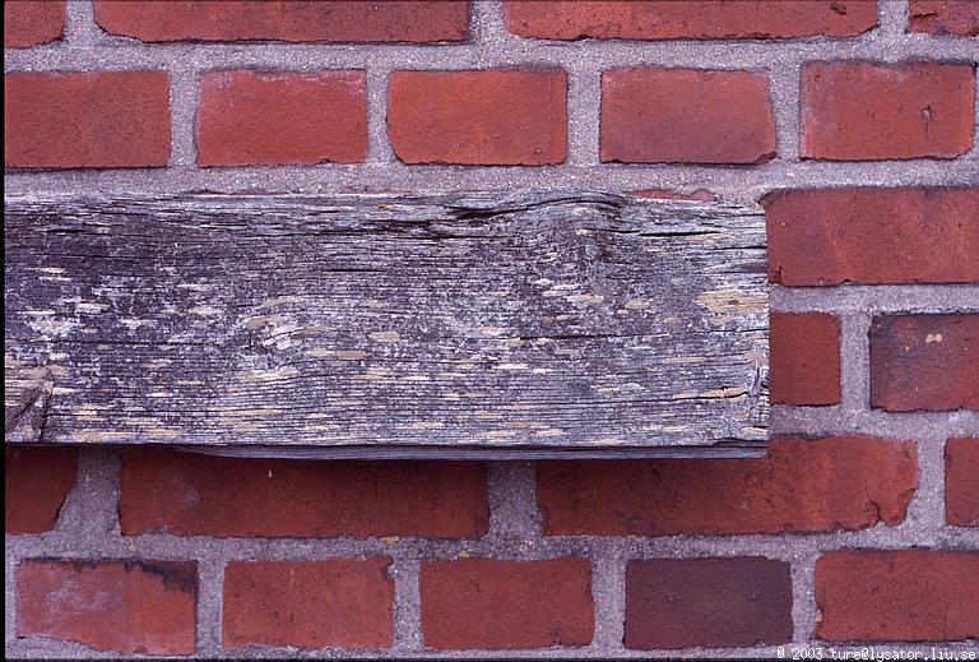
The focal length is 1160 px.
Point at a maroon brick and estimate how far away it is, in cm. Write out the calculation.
Pixel: (733, 490)
Endpoints: (539, 503), (917, 480)
Span in pixels = √((917 − 539)² + (503 − 480)²) = 379 px
Real span ≈ 24.8 cm
Distance = focal length × real span ÷ span in pixels = 1160 × 24.8 ÷ 379 = 75.9 cm
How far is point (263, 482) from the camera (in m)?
0.765
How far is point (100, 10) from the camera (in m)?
0.747
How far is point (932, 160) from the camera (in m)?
0.750
